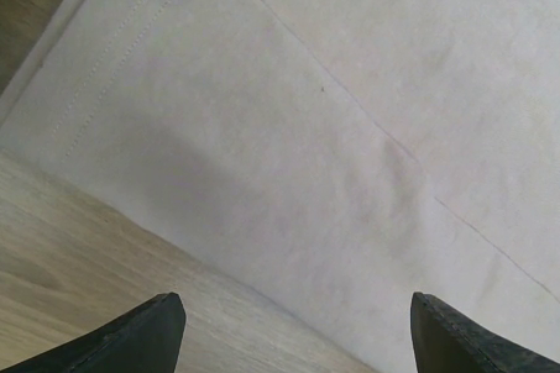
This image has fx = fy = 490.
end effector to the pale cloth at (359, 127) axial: 100 millimeters.
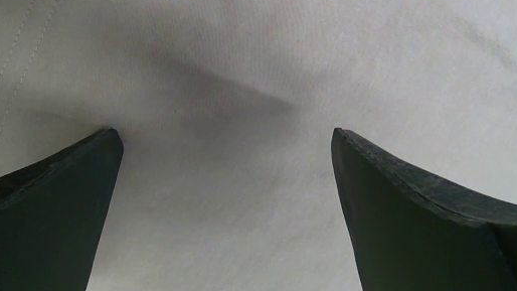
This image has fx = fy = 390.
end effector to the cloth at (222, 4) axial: 42 millimeters.
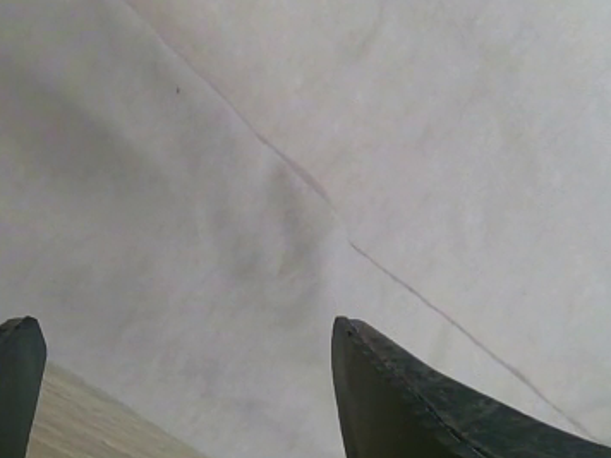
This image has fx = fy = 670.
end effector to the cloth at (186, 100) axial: 80 millimeters.
